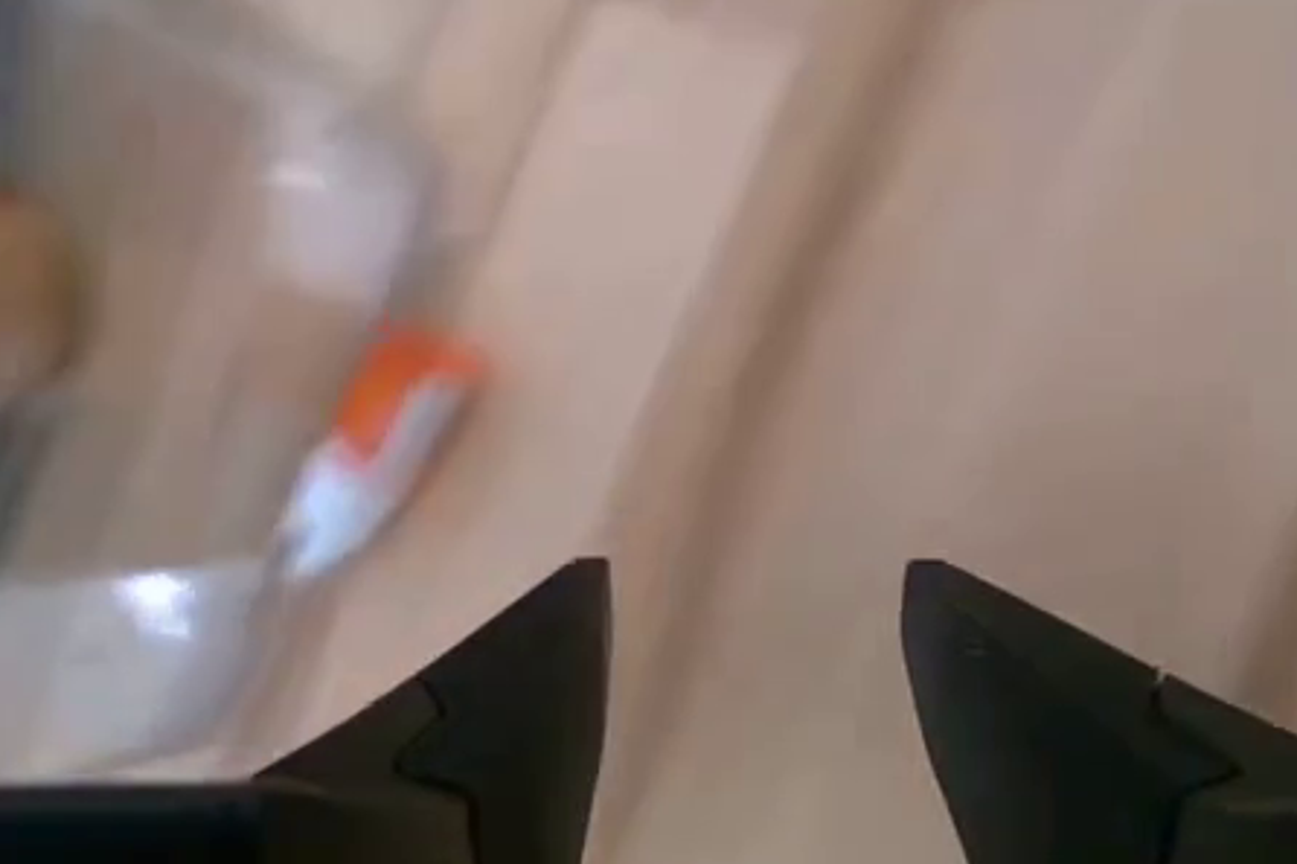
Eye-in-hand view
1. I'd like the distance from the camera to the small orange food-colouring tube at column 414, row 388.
Close to 0.17 m.
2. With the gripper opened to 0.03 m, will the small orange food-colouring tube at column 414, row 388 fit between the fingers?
Yes.
